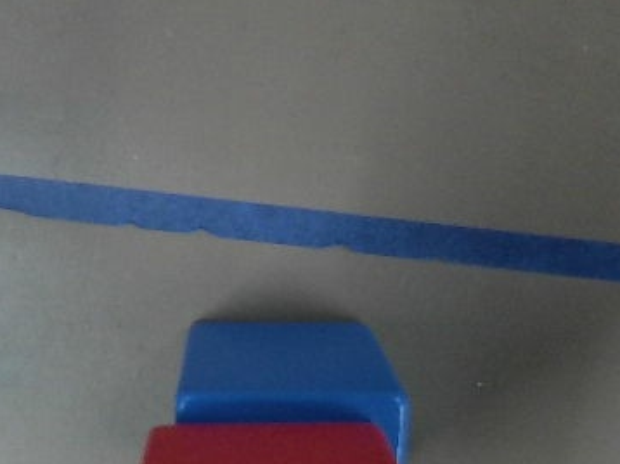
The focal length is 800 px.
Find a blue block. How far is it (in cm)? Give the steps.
Position in the image: (248, 373)
Edge pixels: (186, 356), (407, 399)
Apparent size = √((407 - 186)² + (399 - 356)²) = 225 px
Physical size ≈ 5.2 cm
Distance from the camera = focal length × physical size / apparent size = 800 × 5.2 / 225 = 18.5 cm
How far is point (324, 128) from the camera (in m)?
0.196
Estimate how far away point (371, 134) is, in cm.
19.6
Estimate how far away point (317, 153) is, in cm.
19.8
